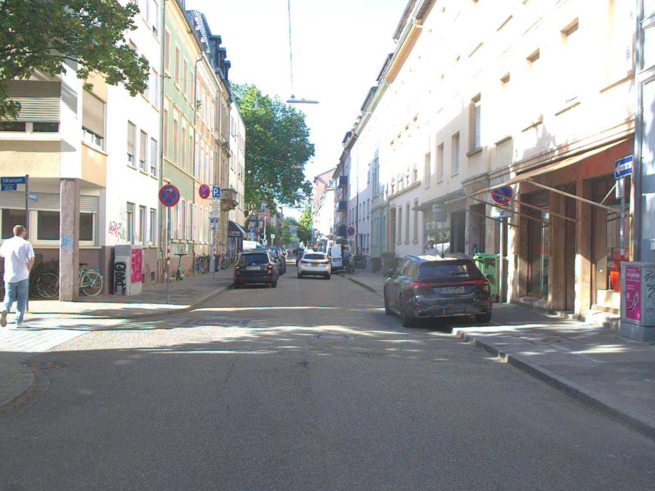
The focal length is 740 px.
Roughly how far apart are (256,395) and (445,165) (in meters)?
23.1

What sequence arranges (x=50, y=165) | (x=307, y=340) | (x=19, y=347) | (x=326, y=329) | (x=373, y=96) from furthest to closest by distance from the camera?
(x=373, y=96)
(x=50, y=165)
(x=326, y=329)
(x=307, y=340)
(x=19, y=347)

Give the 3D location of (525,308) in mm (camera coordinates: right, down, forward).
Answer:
(4809, 1454, 18187)

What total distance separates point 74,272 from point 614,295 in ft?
42.6

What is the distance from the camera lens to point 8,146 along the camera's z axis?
19041 mm

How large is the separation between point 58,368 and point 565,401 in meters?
6.13

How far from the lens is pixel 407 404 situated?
24.3 feet

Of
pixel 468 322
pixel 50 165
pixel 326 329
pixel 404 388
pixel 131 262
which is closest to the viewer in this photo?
pixel 404 388

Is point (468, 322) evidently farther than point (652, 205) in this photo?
Yes

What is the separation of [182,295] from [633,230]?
559 inches

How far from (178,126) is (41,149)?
53.5 ft

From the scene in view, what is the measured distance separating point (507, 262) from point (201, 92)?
87.1 feet

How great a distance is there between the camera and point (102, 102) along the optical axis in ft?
71.5

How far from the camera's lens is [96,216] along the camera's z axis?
871 inches

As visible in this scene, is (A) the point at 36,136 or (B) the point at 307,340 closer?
(B) the point at 307,340

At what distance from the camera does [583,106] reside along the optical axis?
15770 millimetres

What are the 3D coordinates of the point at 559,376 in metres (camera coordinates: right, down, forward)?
(2.82, 1.52, 9.11)

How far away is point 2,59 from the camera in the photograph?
1663 centimetres

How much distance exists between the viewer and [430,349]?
1189 cm

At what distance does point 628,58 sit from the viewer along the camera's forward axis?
14126 mm

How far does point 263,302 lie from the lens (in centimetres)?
2113

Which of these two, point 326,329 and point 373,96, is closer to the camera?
point 326,329

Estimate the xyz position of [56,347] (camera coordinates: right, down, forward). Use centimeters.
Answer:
(-412, 147, 1121)
